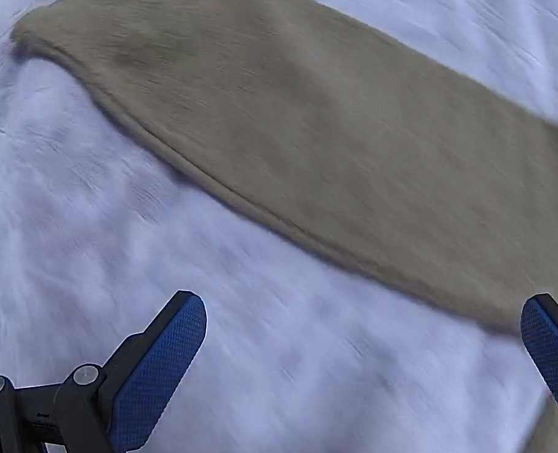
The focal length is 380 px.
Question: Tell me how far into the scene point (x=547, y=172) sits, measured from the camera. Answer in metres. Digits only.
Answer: 0.172

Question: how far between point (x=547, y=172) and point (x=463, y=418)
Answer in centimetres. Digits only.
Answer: 14.4

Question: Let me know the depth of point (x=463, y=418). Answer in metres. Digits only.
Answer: 0.158

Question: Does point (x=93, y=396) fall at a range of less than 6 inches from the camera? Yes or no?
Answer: Yes.

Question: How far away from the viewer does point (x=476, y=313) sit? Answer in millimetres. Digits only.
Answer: 162

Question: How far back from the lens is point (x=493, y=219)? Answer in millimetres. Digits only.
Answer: 164

